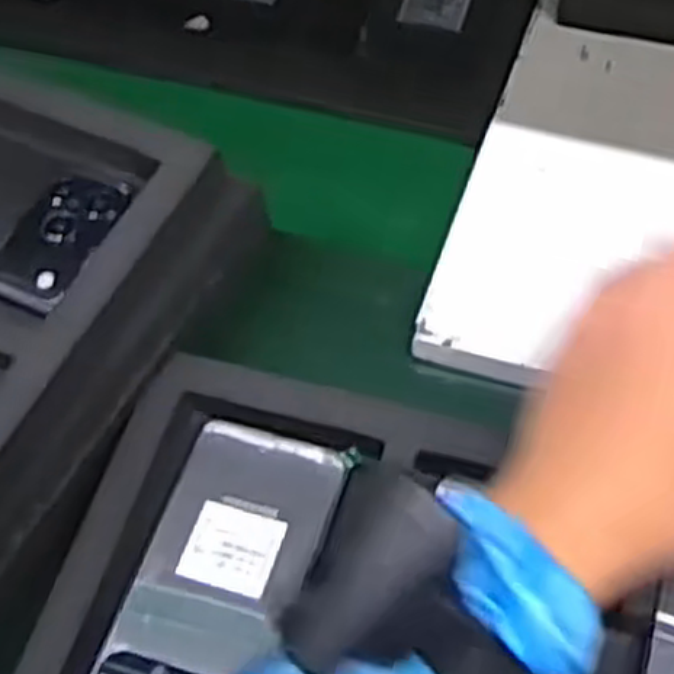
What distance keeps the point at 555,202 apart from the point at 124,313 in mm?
241

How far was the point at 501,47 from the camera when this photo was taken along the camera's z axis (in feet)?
2.086

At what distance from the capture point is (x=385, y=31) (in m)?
0.658

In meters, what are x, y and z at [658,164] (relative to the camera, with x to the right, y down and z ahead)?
(0.181, -0.096, 0.587)

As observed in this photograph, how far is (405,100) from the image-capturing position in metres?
0.617

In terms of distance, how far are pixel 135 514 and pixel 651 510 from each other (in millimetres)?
241

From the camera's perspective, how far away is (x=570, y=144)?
0.597 metres

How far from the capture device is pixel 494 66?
0.628 meters

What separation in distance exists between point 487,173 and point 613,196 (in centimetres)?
7.0

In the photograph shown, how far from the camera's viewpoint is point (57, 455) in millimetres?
477

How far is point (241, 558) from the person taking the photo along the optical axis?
0.482 m

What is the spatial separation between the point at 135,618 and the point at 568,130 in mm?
353

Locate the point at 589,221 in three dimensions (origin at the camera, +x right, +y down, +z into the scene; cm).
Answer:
(13.6, -6.2, 56.7)

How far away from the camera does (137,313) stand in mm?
492

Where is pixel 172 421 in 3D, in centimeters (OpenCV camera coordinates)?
(-7.7, 4.0, 50.7)

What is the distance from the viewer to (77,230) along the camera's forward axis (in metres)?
0.504
